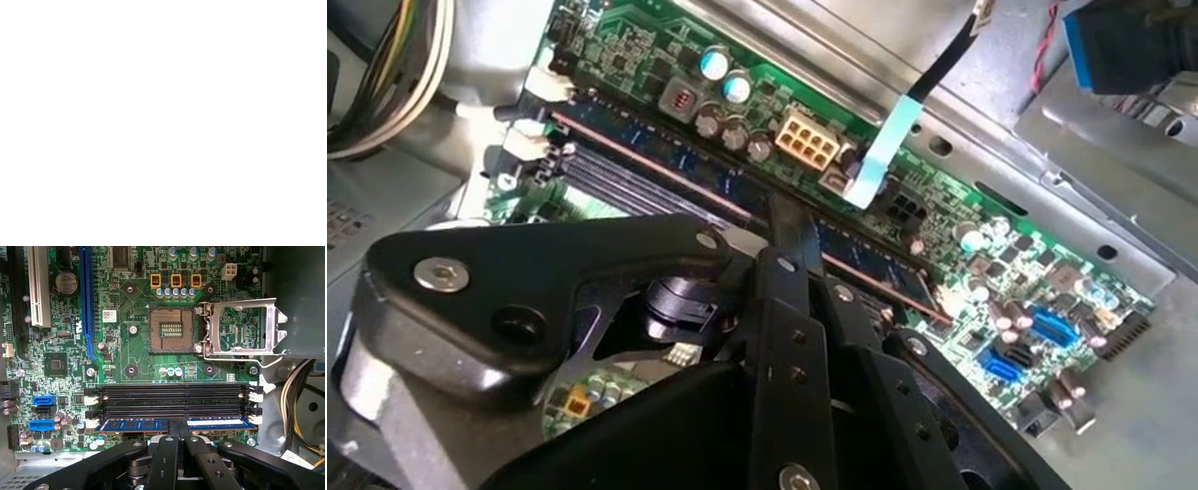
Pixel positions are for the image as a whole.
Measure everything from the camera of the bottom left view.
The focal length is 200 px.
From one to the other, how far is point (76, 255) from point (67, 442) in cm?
17.7

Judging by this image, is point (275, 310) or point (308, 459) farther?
point (308, 459)

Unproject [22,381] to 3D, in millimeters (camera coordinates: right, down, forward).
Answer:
(-135, 11, 191)

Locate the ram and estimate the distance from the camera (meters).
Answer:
(148, 424), 0.179 meters

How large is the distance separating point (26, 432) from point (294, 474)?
0.22m

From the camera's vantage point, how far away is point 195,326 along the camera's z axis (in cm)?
19.0

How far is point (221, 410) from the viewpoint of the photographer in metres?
0.19

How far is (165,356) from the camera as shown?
0.631ft

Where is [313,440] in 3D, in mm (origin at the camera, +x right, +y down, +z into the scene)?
(164, 77, 215)

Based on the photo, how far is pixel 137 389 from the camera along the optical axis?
0.623ft

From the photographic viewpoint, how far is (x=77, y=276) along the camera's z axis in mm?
181

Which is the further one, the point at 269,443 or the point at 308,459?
the point at 269,443

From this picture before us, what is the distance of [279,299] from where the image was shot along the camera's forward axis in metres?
0.18

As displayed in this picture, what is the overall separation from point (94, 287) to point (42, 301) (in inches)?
1.83

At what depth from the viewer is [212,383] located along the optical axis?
0.630 ft

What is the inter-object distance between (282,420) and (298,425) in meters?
0.02

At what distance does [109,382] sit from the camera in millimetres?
193
